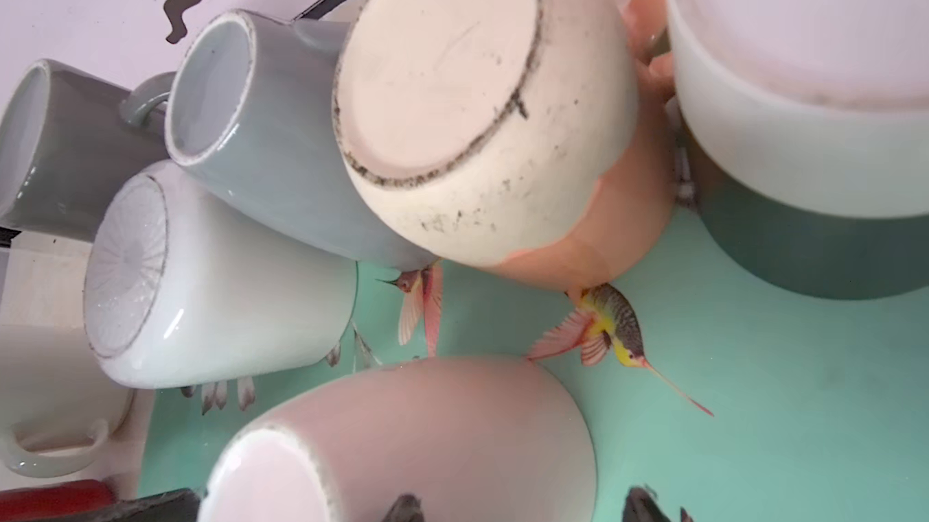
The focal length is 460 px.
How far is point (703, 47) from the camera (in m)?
0.079
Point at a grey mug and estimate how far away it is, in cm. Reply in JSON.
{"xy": [77, 140], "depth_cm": 20.9}
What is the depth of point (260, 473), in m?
0.109
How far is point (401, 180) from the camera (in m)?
0.114
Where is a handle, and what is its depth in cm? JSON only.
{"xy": [150, 92], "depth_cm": 22.1}
